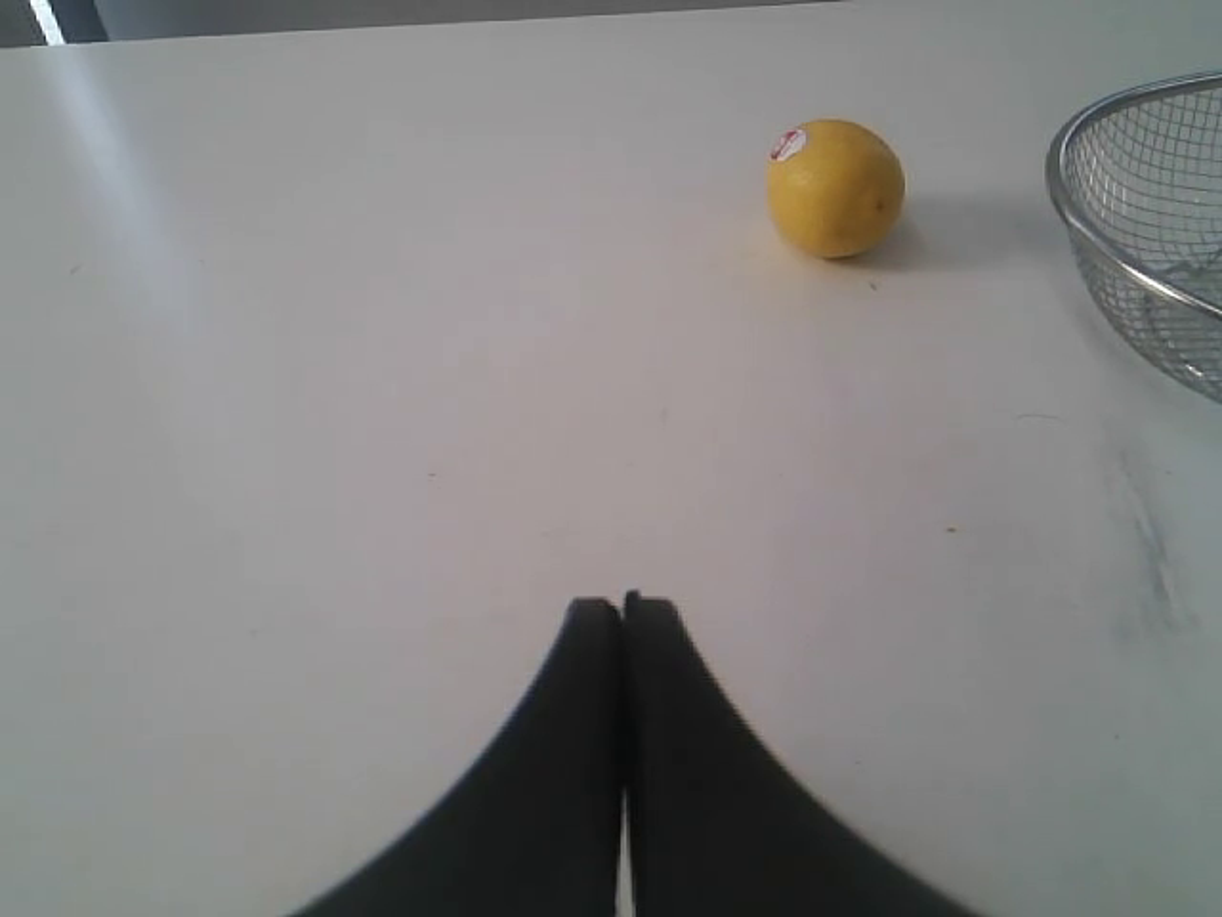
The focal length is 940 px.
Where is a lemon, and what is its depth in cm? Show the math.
Location: (835, 188)
Endpoints: (835, 119), (835, 258)
Size in pixels = 258 - 119 = 139 px
True size: about 5.7 cm
Depth = focal length * true size / size in pixels = 940 * 5.7 / 139 = 38.5 cm
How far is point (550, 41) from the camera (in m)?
0.612
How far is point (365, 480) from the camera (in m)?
0.318
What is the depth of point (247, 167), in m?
0.495
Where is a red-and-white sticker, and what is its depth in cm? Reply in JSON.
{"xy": [787, 144], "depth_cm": 39.9}
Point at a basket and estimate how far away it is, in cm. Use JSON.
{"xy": [1127, 213], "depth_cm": 39.9}
